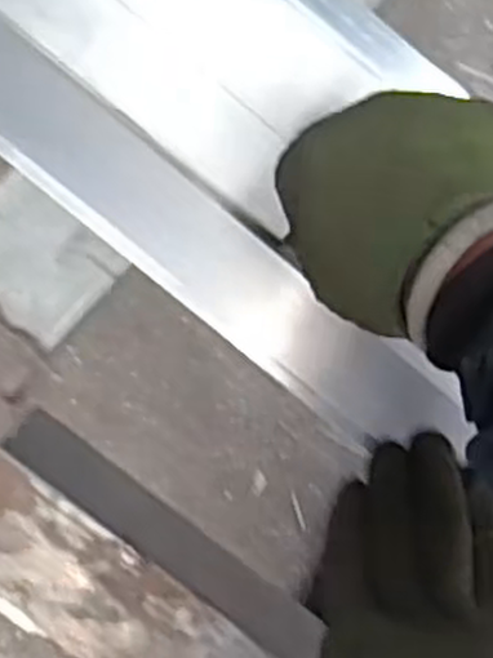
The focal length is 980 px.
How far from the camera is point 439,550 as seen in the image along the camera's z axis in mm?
424

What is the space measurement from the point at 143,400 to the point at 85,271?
514 mm

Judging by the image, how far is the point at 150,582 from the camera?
0.56 m

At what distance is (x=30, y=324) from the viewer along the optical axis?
0.54 metres

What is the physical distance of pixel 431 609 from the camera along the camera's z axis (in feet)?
1.34

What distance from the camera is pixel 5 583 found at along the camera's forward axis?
56.7 cm

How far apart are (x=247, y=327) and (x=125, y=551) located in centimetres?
15.3

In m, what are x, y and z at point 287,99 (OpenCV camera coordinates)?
(0.020, -0.111, 0.471)

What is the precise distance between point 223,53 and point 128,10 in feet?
0.16

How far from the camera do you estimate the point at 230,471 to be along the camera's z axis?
103.7 centimetres

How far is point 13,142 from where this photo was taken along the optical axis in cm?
48.6

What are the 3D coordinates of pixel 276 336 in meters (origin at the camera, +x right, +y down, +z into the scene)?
(0.015, 0.003, 0.488)

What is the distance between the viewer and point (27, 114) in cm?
48.4

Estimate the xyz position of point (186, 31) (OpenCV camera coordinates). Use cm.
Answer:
(-2.9, -14.4, 47.4)

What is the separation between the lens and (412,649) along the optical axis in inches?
16.09

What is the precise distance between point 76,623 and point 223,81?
1.006 ft
